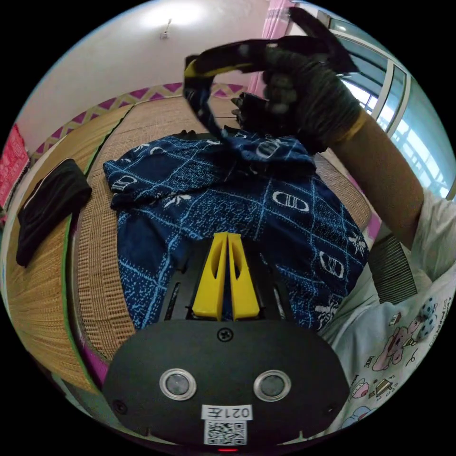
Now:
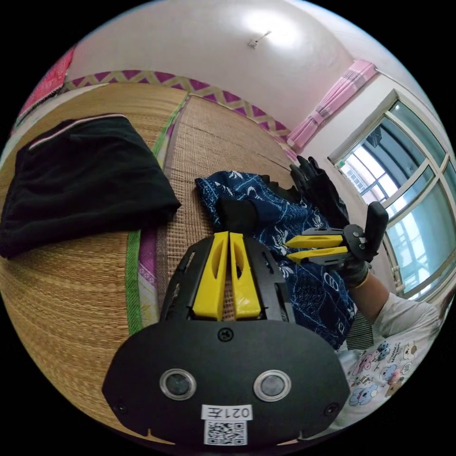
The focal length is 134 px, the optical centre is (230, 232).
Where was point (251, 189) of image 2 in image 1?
[156, 148]
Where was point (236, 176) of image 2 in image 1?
[142, 147]
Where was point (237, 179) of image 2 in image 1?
[142, 149]
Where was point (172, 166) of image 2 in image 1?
[93, 169]
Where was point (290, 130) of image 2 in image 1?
[247, 86]
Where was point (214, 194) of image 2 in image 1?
[111, 170]
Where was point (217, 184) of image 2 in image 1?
[116, 162]
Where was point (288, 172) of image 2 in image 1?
[234, 119]
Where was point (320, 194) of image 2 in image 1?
[262, 118]
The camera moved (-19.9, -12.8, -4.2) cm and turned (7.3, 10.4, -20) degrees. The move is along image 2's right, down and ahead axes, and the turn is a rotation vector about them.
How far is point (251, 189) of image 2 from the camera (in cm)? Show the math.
In image 1: (156, 148)
Lens distortion: too large to triangulate
Depth by eye ≈ 29.6 cm
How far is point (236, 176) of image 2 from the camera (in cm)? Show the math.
In image 1: (142, 147)
Lens distortion: too large to triangulate
Depth by eye ≈ 28.9 cm
